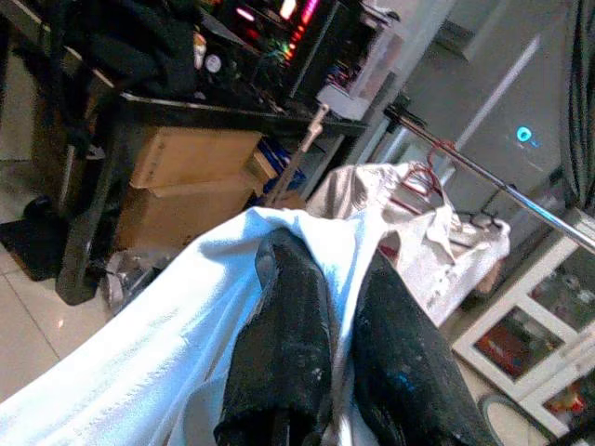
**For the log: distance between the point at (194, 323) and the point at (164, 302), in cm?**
1.2 centimetres

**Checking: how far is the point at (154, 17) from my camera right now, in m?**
0.846 metres

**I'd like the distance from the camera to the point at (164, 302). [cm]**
11.5 centimetres

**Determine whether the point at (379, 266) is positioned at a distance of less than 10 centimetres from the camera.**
Yes

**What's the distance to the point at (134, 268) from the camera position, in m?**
1.131 metres

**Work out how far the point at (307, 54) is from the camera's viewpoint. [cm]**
121.9 centimetres

